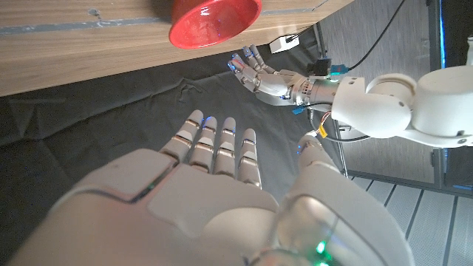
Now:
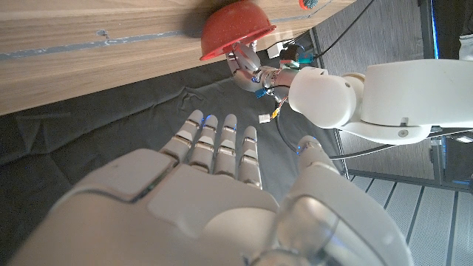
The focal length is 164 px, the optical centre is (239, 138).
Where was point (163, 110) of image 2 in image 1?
[161, 101]
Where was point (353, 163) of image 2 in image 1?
[353, 164]
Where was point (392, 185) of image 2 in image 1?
[391, 187]
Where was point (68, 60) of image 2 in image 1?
[60, 41]
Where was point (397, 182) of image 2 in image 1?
[396, 184]
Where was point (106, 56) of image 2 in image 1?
[101, 39]
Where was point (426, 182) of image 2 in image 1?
[425, 186]
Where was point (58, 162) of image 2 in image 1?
[52, 149]
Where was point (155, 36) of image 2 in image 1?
[151, 20]
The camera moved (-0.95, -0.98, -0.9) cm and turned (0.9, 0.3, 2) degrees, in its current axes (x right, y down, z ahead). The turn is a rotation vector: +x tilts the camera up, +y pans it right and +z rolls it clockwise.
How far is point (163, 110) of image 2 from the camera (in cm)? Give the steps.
Match in image 1: (161, 101)
Lens distortion: small
Without the rotation = (161, 101) rotated by (-0.9, -0.3, -2) degrees = (159, 106)
Parallax in x = 159 − 163 = -4 px, too small to triangulate
Depth by eye ≈ 55.3 cm
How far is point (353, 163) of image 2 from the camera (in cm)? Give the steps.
Match in image 1: (353, 164)
Lens distortion: small
Without the rotation = (353, 164) rotated by (-0.9, -0.3, -2) degrees = (353, 163)
Parallax in x = 353 − 353 = 0 px, too small to triangulate
Depth by eye ≈ 200.7 cm
